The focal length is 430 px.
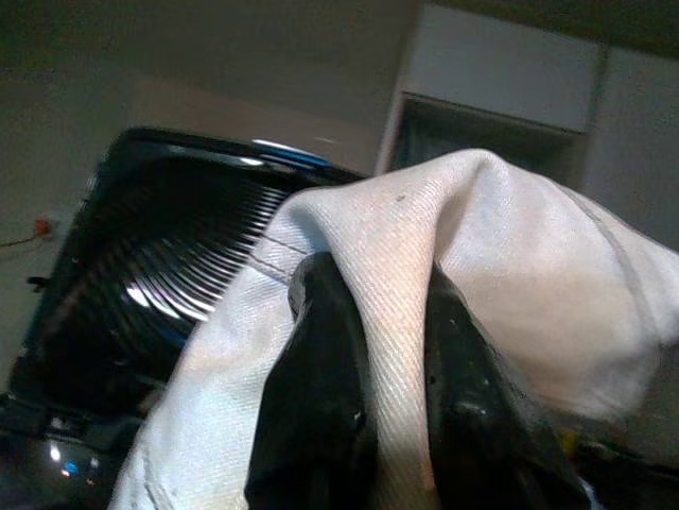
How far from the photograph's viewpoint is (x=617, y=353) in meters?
0.12

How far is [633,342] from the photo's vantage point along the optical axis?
4.66 inches

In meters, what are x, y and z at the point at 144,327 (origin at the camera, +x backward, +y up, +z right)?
(-0.495, -0.091, -0.227)

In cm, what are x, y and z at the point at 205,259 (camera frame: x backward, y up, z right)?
(-52.0, -1.3, -16.5)

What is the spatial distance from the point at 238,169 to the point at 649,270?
1.600ft

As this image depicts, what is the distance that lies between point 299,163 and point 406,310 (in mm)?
492

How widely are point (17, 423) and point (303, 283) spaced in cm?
59.2

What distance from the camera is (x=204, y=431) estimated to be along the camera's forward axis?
96 millimetres

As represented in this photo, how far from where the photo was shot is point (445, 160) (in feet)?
0.33

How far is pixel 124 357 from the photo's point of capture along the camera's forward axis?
0.49 m

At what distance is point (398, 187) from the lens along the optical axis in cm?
9.2

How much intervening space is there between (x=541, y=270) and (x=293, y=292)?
2.60 inches

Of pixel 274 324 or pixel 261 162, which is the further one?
pixel 261 162

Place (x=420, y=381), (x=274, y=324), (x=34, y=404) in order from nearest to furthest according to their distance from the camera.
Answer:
(x=420, y=381) < (x=274, y=324) < (x=34, y=404)

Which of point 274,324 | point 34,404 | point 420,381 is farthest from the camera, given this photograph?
point 34,404

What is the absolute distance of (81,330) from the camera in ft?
1.58

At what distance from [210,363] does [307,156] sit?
463 millimetres

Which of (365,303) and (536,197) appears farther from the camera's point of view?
(536,197)

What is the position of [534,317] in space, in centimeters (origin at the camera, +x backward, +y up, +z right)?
(-11.0, -1.8, 5.0)

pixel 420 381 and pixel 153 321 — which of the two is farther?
pixel 153 321

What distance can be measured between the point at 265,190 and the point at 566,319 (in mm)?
467

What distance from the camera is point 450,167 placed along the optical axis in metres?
0.10

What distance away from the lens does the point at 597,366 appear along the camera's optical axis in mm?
122
